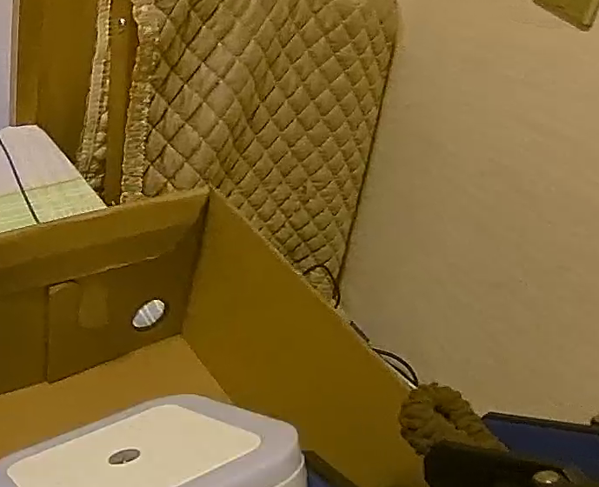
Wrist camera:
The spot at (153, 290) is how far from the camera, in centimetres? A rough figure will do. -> 41 cm
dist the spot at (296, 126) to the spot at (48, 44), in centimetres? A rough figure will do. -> 33 cm
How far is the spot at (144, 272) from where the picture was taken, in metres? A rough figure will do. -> 0.39 m
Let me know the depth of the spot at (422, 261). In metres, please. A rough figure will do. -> 0.92 m
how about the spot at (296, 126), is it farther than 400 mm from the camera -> yes
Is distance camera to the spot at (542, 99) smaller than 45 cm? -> no
